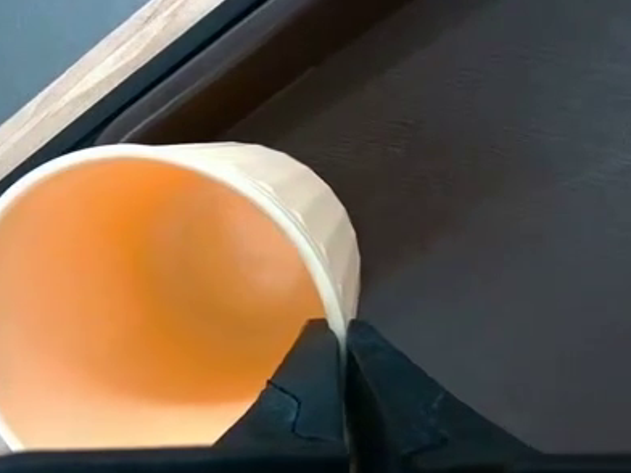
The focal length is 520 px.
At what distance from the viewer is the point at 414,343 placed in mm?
194

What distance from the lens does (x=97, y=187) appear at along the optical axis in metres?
0.121

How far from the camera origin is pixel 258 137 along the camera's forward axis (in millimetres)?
194

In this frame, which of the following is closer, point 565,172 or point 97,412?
point 97,412

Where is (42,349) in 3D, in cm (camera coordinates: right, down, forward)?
(-6.5, 2.7, 12.1)

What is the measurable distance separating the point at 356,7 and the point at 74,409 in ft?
0.475

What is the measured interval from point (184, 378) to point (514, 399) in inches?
4.71

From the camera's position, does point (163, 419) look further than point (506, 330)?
No

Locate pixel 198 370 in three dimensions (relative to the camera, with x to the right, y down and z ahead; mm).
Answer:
(-34, 39, 149)

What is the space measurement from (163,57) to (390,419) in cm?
15.3

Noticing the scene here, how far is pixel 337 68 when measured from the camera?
185mm

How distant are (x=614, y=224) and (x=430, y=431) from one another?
14.5cm

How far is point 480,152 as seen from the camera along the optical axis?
0.591ft

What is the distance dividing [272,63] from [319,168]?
39 millimetres

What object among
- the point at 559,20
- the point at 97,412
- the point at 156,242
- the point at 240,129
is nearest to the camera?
the point at 97,412

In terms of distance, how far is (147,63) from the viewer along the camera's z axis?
0.592 feet

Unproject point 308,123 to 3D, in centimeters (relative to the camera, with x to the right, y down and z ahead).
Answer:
(-0.3, -4.1, 19.0)

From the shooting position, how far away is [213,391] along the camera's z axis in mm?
145

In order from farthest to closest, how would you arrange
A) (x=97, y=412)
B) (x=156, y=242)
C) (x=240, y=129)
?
(x=240, y=129), (x=156, y=242), (x=97, y=412)

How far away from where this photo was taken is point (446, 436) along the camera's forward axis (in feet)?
0.198

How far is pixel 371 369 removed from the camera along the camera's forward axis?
81 mm

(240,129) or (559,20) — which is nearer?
(559,20)
